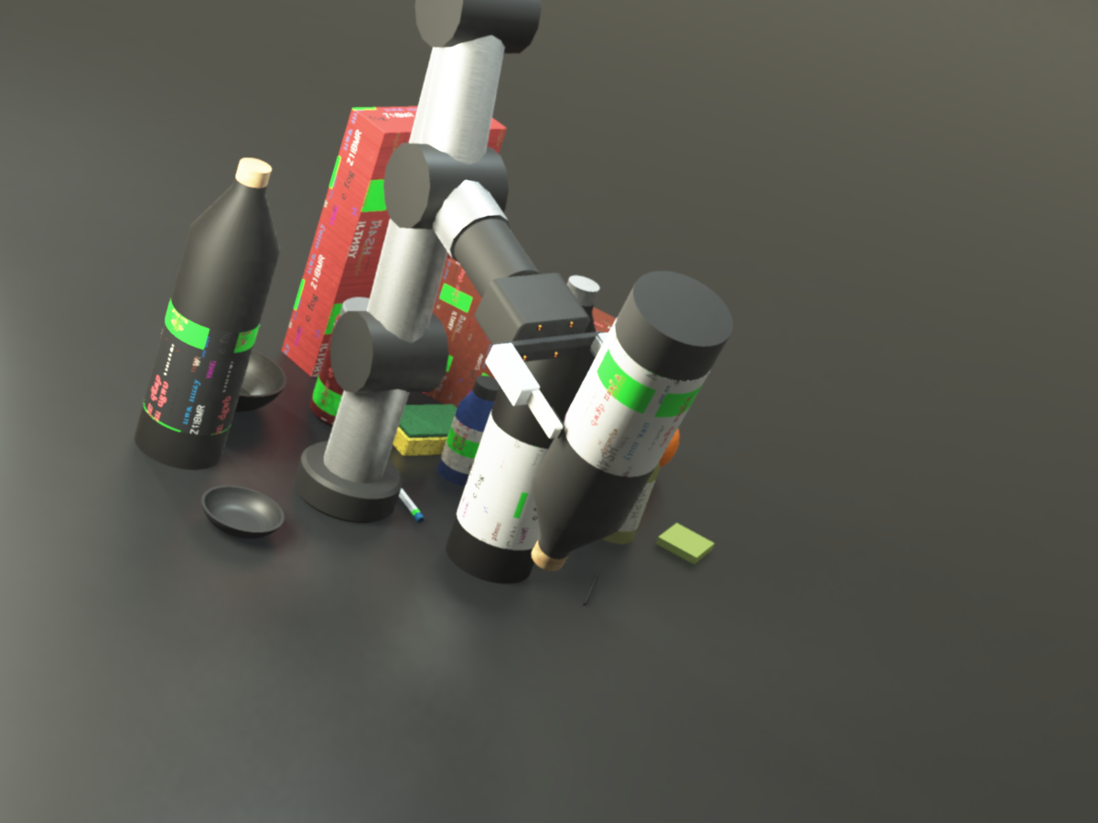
(1) Report the point-to-point distance between the bottle @ (210, 325) and the spot at pixel (591, 337). [m]
Solution: approximately 0.39 m
(2) Estimate the distance between the camera and the pencil @ (411, 507). [m]
Solution: approximately 2.49 m
(3) How far off is the tile @ (684, 543) from whoever took this picture? [m]
Solution: approximately 2.60 m
